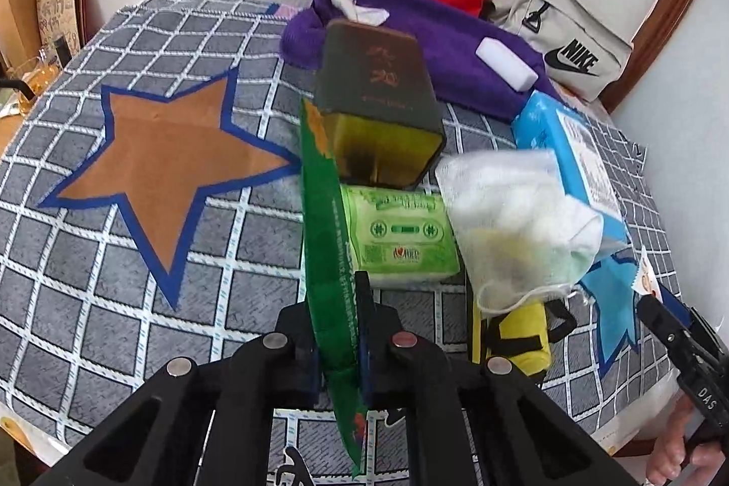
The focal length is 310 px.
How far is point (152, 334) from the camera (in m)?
0.135
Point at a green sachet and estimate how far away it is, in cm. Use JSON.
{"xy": [329, 255], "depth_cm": 7.8}
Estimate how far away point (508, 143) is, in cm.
28.2
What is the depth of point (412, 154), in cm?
18.6
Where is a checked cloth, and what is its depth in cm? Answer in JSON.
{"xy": [90, 255], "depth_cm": 14.4}
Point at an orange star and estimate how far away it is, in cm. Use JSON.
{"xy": [165, 164], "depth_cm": 18.6}
